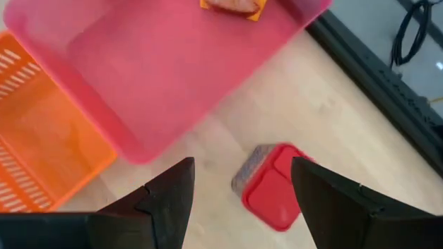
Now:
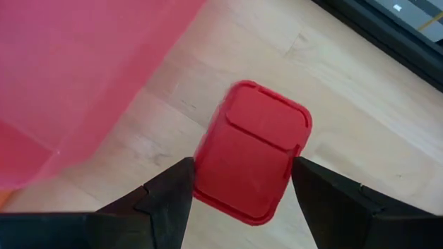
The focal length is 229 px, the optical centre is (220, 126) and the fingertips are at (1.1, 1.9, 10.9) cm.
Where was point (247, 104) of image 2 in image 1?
[287, 159]
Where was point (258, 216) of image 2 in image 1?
[282, 227]
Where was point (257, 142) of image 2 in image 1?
[286, 182]
